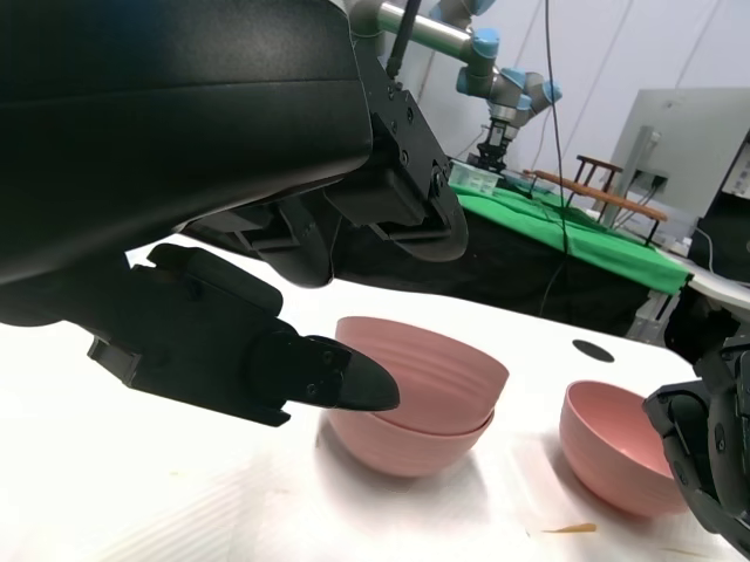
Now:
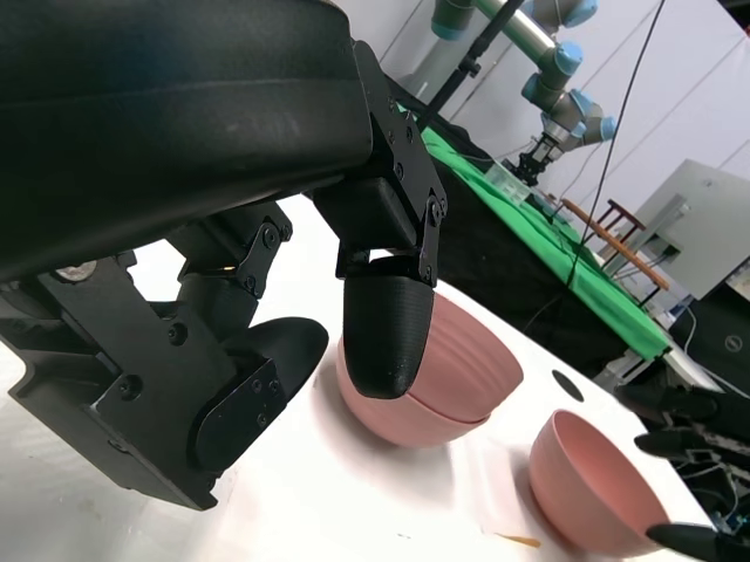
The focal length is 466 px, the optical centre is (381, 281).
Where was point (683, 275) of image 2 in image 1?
[679, 199]
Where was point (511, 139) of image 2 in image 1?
[465, 134]
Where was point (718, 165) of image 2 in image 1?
[674, 84]
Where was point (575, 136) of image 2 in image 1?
[523, 109]
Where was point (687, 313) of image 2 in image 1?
[698, 233]
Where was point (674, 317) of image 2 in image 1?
[689, 242]
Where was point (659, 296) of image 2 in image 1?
[663, 228]
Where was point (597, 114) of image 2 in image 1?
[536, 81]
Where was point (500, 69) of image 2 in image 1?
[434, 75]
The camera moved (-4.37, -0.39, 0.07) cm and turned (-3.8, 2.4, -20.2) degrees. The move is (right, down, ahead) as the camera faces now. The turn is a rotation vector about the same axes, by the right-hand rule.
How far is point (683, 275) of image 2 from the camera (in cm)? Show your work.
Same point in image 1: (679, 199)
Lens distortion: small
Corrected for the turn = (679, 199) rotated by (3.8, -2.4, 20.2) degrees = (669, 273)
Shift in x = 669 - 683 = -14 px
Pixels from centre = 669 - 381 = 288 px
Depth = (focal length × move right - pixels from centre × move ahead) / shift = (466 × (-4.37) - 288 × 0.07) / (-14) = (-2036.42 - 20.16) / (-14) = -2056.58 / (-14) = 146.9 cm
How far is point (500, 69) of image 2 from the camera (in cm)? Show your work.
Same point in image 1: (434, 75)
Lens distortion: small
Corrected for the turn = (434, 75) rotated by (3.8, -2.4, 20.2) degrees = (491, 68)
Shift in x = 491 - 500 = -9 px, too small to triangulate
Depth by eye ≈ 198.7 cm
